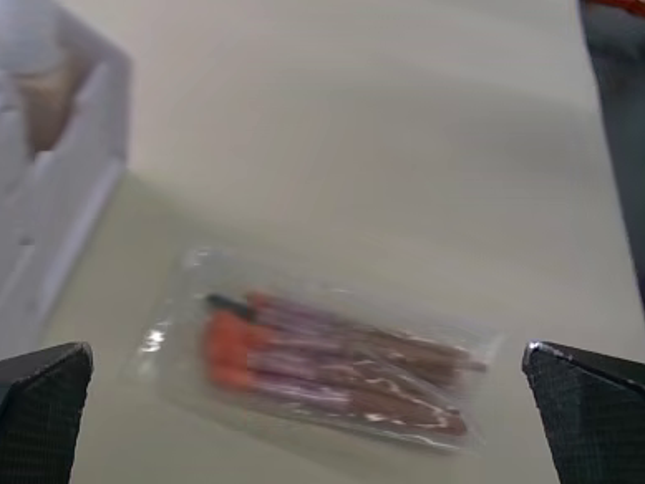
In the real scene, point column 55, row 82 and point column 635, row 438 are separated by 0.250 metres, point to point.
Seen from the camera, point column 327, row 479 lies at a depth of 0.245 metres.
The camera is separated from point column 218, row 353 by 0.272 metres.
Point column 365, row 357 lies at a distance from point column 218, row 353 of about 0.064 metres.
